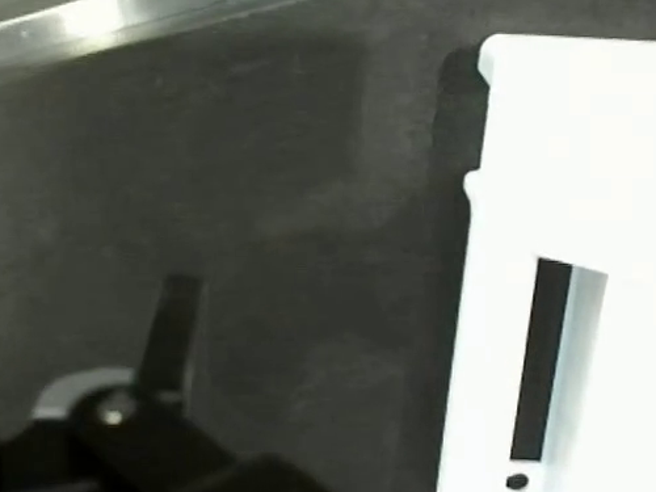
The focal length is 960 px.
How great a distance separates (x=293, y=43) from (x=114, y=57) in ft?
0.182

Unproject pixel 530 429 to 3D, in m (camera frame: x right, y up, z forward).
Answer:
(0.068, -0.062, 0.330)

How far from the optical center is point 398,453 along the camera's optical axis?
350mm

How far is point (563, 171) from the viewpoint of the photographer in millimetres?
258

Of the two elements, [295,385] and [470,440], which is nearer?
[470,440]

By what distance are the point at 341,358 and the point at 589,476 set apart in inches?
3.72

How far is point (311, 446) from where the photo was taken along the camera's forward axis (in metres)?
0.347

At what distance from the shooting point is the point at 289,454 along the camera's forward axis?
1.141 ft

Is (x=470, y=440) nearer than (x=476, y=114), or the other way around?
(x=470, y=440)

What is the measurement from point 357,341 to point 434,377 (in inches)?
1.22

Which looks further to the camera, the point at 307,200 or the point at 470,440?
the point at 307,200

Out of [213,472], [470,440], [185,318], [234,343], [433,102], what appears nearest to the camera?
[213,472]

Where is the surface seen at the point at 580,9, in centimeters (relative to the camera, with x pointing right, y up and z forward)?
(7.9, 7.4, 30.1)

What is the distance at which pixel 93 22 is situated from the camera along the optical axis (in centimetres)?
30.6

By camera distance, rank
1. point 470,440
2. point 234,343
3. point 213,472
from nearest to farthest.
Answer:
1. point 213,472
2. point 470,440
3. point 234,343

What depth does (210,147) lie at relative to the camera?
0.308m

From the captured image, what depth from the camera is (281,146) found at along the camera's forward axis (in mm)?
309

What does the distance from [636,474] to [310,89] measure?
149 millimetres

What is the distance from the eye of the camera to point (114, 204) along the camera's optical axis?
0.312 metres

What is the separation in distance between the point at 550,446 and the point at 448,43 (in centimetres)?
13.7

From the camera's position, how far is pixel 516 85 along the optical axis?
256mm

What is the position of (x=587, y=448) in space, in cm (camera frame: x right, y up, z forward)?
(7.4, -5.7, 27.9)

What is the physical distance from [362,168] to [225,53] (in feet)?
0.191
